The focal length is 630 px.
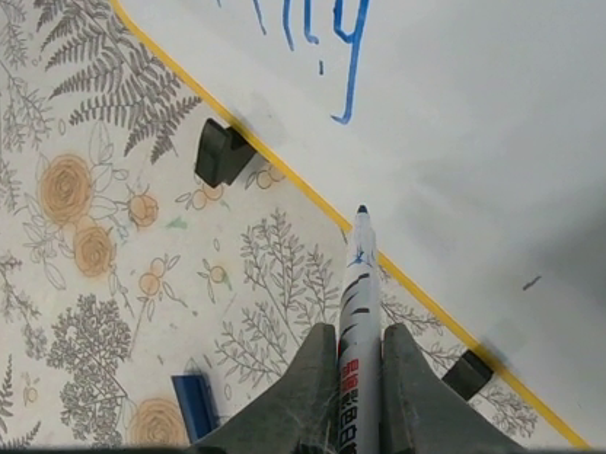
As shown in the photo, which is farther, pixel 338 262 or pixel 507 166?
pixel 338 262

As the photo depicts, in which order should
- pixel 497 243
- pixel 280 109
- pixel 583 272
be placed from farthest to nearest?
pixel 280 109 > pixel 497 243 > pixel 583 272

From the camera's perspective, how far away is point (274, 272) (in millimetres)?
299

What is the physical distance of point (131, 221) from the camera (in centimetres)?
34.1

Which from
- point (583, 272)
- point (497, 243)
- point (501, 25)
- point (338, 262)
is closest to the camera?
point (501, 25)

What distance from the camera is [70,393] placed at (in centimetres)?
35.0

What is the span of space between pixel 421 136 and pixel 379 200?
0.141 ft

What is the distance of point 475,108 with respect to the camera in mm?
164

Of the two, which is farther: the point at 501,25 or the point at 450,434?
the point at 501,25

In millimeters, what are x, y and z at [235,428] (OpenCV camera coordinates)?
(-9, 27, 84)

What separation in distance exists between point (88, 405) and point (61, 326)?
46 mm

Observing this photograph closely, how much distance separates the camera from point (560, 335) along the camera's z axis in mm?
185

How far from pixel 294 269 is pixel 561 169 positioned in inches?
6.35

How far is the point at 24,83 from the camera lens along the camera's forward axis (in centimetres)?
38.8

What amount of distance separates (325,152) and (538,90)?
0.103m

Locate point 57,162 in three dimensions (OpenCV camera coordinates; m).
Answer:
(-0.136, -0.036, 0.370)

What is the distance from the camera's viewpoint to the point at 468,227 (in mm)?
193

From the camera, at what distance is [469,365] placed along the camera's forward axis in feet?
0.716

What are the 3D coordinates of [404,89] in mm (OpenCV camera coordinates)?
(30, -40, 182)

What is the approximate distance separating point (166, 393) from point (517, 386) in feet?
0.590

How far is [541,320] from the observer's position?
189mm

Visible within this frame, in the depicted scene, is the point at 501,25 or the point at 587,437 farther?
the point at 587,437

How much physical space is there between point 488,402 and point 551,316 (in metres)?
0.077
